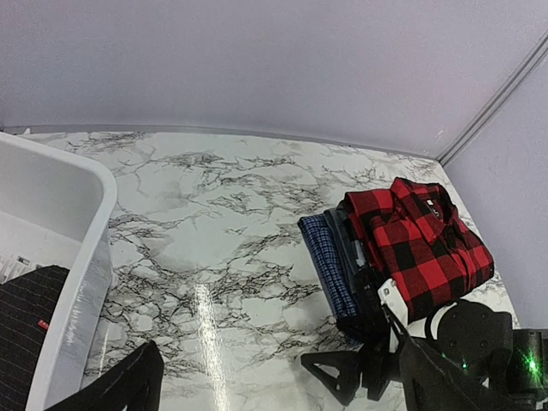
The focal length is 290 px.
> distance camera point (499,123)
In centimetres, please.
around 64.5 cm
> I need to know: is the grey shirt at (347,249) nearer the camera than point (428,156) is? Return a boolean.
true
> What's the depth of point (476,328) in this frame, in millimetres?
around 186 mm
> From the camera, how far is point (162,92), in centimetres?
around 46.3 cm
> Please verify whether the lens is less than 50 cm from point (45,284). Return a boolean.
true
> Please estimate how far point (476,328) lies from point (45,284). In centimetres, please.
around 40.8 cm
